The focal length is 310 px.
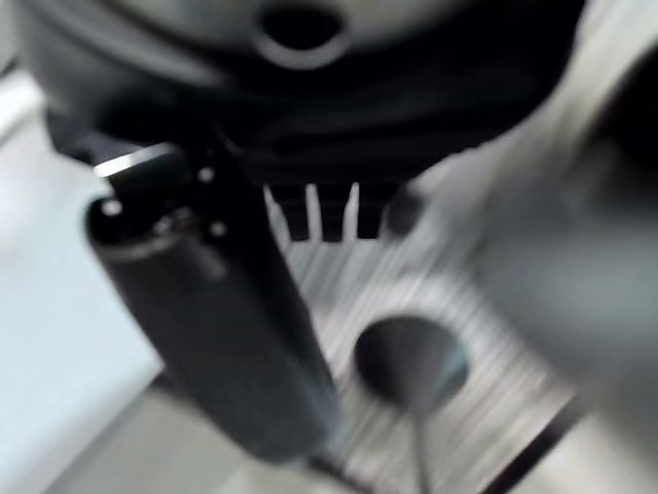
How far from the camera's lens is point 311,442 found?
0.14 metres

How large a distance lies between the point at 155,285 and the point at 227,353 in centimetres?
2.8

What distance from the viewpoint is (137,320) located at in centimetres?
6.8

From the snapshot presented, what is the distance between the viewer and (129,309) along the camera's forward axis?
67mm

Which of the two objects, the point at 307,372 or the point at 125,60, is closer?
the point at 125,60

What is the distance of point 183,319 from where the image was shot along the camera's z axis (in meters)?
0.07

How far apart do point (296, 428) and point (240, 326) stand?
0.07 metres

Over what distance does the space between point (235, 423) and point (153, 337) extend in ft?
0.16

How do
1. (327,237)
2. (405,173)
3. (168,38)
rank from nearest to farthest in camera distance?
(168,38), (405,173), (327,237)

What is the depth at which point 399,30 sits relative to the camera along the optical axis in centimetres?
4.4

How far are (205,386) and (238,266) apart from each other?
0.04m

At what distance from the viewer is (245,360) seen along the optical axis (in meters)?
0.09

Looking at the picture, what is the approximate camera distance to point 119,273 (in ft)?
0.20

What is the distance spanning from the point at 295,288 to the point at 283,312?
0.01m

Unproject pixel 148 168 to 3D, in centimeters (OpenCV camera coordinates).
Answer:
(-3.3, -1.7, 5.8)

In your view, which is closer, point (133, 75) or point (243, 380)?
point (133, 75)

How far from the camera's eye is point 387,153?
6.2 cm

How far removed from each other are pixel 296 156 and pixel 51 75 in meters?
0.04

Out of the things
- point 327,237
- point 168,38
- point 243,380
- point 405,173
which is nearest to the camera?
point 168,38

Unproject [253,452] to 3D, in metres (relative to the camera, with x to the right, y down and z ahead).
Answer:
(-0.030, 0.079, 0.127)

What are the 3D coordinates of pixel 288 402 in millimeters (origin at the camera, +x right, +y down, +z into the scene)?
(-14, 52, 111)

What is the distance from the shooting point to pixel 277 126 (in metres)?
0.06

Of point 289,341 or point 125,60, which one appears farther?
point 289,341
